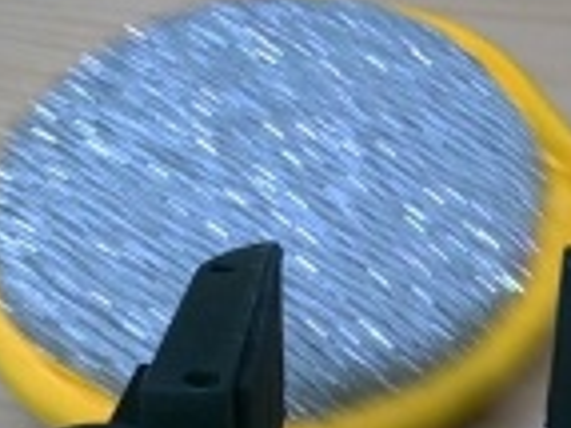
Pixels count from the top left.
Q1. How far is pixel x=93, y=194 from pixel x=269, y=106?
A: 3.8 cm
B: 6.0 cm
A1. A

Q2. Tell me how far it is between pixel x=509, y=6 and pixel x=429, y=414.
A: 13.2 cm
B: 19.9 cm
A2. A

Q3. Can you tell how far pixel x=417, y=294 is from the camera?
A: 26.3 cm
B: 46.7 cm
C: 8.3 cm
D: 14.8 cm
A3. D

Q4. Estimate the camera's range to pixel x=509, y=6.
A: 47.2 cm
B: 23.6 cm
A4. B

Q5. Pixel x=429, y=414 or pixel x=269, y=106: which one is nearer the camera?
A: pixel x=429, y=414
B: pixel x=269, y=106
A5. A

Q6. From where this photo was taken, how far away is pixel x=333, y=70?
A: 17.8 cm
B: 8.1 cm
A6. A

